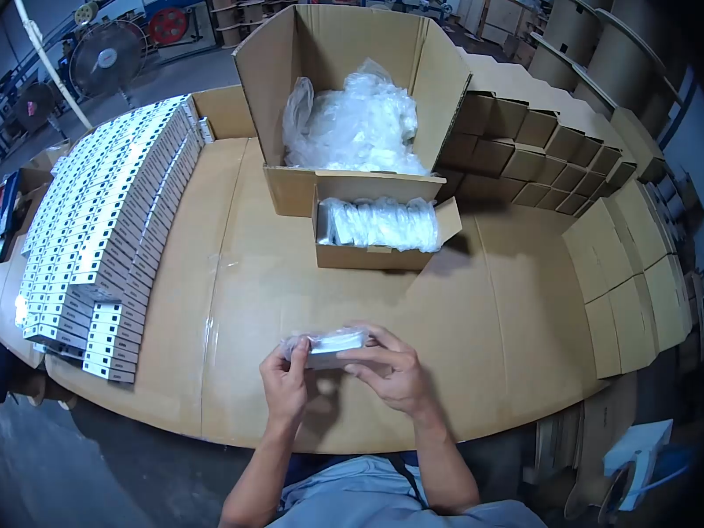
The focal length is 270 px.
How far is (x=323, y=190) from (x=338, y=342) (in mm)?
268

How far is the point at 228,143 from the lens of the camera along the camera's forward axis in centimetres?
66.1

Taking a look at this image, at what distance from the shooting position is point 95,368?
12.17 inches

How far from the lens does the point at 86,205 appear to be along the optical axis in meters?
0.36

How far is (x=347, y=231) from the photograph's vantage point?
457 mm

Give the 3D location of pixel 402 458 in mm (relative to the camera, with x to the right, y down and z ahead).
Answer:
(110, 377, 425)

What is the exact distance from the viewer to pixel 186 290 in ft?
1.64

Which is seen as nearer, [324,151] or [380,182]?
[380,182]

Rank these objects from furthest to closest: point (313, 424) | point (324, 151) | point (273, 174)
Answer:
point (324, 151), point (273, 174), point (313, 424)

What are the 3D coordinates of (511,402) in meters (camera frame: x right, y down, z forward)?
(0.337, 0.280, 0.435)

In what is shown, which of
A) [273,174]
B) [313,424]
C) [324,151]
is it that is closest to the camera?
[313,424]

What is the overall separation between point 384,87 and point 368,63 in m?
0.07

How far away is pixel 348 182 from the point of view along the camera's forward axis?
0.45m

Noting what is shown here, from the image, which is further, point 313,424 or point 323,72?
point 323,72

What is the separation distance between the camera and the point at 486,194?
0.63 meters

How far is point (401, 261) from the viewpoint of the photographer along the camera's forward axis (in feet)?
1.78

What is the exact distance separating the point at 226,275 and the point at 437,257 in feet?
1.47

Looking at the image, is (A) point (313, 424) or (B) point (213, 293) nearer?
(A) point (313, 424)

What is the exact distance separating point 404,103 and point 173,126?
56.3 centimetres

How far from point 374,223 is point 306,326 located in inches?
8.81

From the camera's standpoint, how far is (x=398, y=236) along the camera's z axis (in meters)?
0.46

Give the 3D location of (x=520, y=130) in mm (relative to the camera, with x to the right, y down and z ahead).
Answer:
(367, -279, 446)

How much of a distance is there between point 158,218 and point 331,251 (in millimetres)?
408
